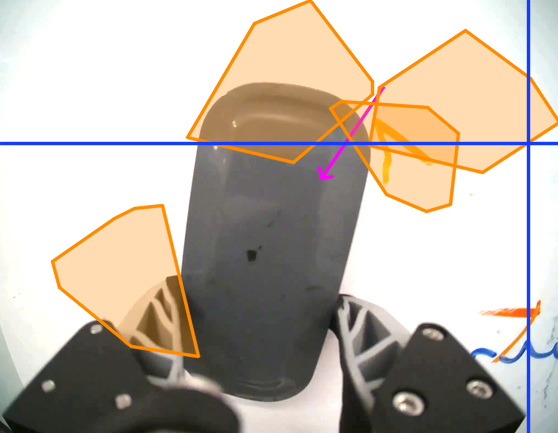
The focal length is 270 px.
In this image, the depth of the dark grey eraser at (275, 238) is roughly 9.7 cm.
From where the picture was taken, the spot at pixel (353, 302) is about 9.9 cm away.
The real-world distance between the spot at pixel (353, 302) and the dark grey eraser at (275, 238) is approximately 3.8 cm.
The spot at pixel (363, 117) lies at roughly 10.1 cm from the camera.
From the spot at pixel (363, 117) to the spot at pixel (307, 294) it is 7.1 cm.
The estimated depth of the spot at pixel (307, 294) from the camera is 10.0 cm.
